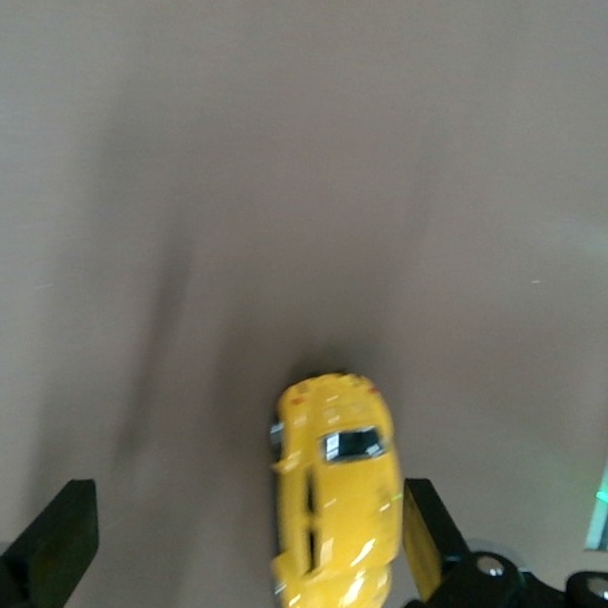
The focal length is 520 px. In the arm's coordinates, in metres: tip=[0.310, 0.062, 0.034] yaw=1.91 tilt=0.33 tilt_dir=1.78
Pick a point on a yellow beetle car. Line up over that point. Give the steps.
Yellow beetle car: at (338, 480)
Where the gripper would land: (225, 440)
Error right in the image ≈ 0.032 m
Error up in the image ≈ -0.005 m
Image right, in the arm's axes = (cos(yaw), sin(yaw)) = (cos(1.91), sin(1.91)) = (-0.333, 0.943)
Image up, in the arm's axes = (-sin(yaw), cos(yaw)) = (-0.943, -0.333)
Move = error right × image right + error up × image up = 0.032 × (-0.333, 0.943) + (-0.005) × (-0.943, -0.333) = (-0.006, 0.032) m
Goal = tip + move = (0.310, 0.062) + (-0.006, 0.032) = (0.304, 0.094) m
Length of the move = √((-0.006)² + 0.032²) = 0.033 m
Lined up already (within 0.02 m)? 0.033 ≥ 0.02, so no
